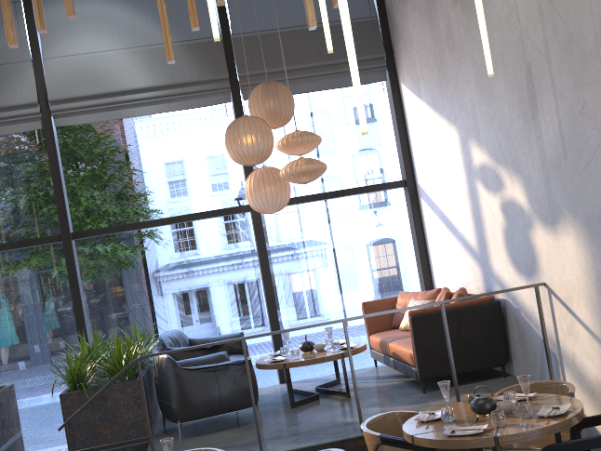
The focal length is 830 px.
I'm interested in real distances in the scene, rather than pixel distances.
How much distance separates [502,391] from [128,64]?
5.57m

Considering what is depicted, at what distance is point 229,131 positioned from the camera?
25.5ft

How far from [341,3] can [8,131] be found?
18.4ft

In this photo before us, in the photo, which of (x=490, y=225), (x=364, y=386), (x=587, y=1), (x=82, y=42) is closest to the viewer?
(x=587, y=1)

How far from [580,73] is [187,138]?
2178 cm

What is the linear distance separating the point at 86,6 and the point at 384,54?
11.0 feet

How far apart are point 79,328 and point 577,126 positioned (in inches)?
227

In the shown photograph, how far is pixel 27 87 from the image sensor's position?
29.5 ft

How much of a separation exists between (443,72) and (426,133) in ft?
3.23

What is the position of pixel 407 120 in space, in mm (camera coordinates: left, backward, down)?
(-1216, -9409, -1197)

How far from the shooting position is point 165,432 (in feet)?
24.4

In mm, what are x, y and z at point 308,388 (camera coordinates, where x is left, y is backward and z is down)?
(-83, -8537, 1692)

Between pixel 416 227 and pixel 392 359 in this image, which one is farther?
pixel 416 227

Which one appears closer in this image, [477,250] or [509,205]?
[509,205]

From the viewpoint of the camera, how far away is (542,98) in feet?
19.2

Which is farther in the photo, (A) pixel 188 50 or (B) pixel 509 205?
(A) pixel 188 50

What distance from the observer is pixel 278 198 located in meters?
8.18

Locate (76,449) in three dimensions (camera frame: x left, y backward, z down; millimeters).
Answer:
(1923, -7097, 1929)

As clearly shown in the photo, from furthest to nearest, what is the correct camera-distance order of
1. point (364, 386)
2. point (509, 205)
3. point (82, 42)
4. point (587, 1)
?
point (82, 42) → point (364, 386) → point (509, 205) → point (587, 1)

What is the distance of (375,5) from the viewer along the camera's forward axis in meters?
9.59

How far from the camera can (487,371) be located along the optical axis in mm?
7720

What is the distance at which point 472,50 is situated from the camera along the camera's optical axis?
7066mm

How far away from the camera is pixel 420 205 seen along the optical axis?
9.44 metres
